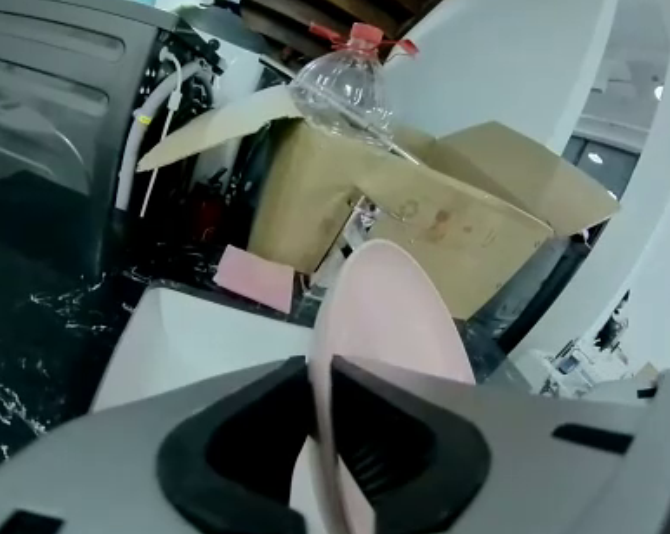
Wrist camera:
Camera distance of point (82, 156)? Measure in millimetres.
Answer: 330 millimetres
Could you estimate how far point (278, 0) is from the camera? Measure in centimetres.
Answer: 127.0 centimetres
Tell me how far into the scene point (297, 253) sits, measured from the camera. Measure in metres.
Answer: 0.423 metres
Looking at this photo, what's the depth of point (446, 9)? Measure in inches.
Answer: 45.6 inches
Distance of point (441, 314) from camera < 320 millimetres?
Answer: yes
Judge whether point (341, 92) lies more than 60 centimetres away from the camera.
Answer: no
